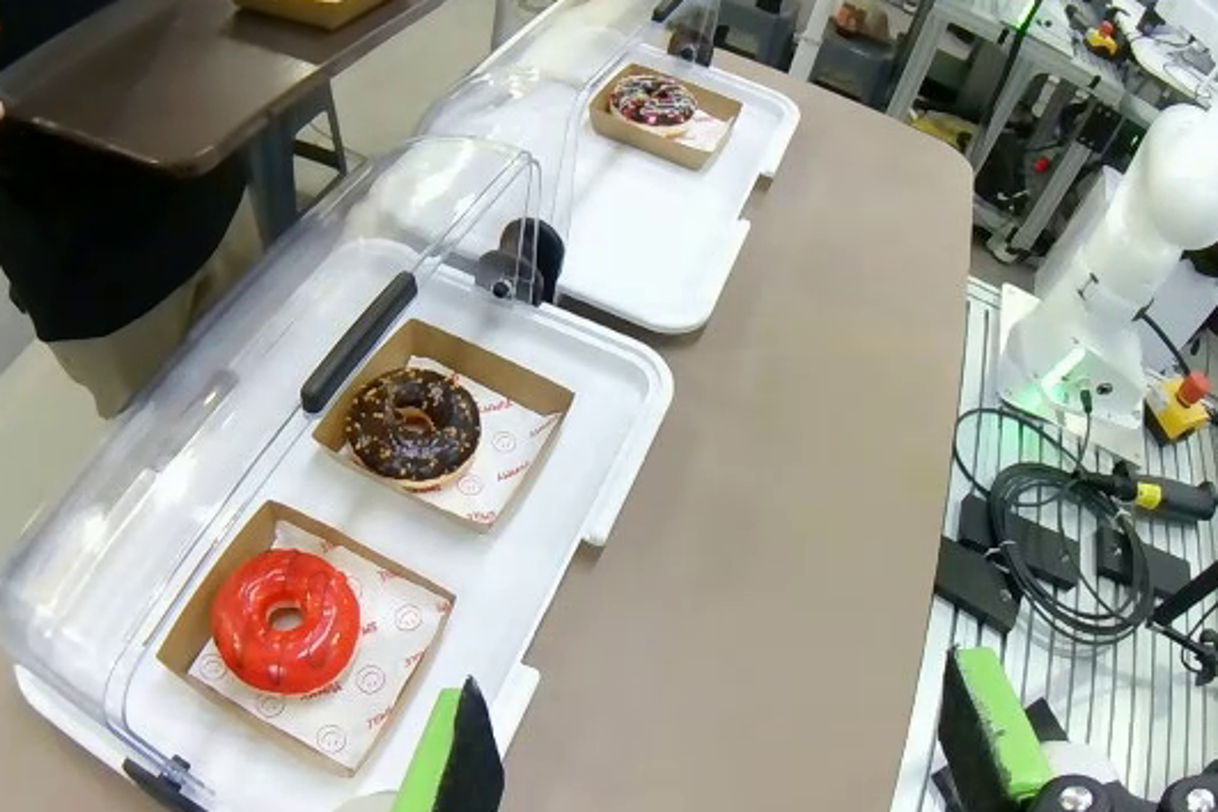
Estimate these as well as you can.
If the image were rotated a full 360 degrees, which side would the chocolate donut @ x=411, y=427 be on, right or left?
left

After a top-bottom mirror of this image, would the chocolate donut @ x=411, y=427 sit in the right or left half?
left

